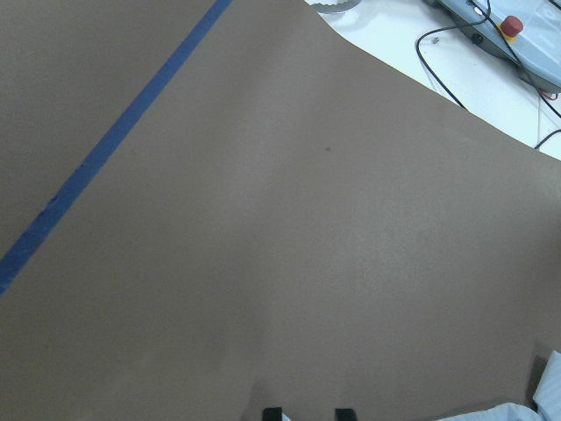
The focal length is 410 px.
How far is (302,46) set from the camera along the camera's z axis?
324mm

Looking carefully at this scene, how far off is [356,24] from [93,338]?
49.8cm

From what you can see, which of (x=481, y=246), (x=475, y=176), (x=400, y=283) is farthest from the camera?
(x=475, y=176)

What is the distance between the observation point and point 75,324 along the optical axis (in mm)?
192

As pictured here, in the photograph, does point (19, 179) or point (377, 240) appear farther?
point (377, 240)

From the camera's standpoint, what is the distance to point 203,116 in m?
0.27

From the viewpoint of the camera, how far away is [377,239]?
269 mm

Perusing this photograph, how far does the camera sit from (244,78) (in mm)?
290

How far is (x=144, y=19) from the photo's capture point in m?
0.28

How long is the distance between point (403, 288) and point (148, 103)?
19.9 centimetres

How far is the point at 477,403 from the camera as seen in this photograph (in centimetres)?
24.2

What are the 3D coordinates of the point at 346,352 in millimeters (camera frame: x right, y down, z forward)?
(37, 78, 230)

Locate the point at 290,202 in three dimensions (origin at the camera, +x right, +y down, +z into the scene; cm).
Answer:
(0.6, -0.7, 25.9)

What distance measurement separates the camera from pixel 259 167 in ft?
0.86

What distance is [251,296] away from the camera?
22.5 cm

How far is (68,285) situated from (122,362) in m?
0.05

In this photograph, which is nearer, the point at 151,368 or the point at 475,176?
the point at 151,368

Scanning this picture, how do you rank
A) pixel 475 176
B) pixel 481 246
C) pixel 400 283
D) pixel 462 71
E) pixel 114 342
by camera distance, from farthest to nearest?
pixel 462 71
pixel 475 176
pixel 481 246
pixel 400 283
pixel 114 342

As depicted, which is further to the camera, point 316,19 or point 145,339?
point 316,19

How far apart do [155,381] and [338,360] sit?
9.7cm

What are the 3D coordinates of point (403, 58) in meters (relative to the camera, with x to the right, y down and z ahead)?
(0.162, -0.204, 0.538)

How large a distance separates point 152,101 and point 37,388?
16.9 centimetres

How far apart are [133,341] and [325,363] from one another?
0.10m
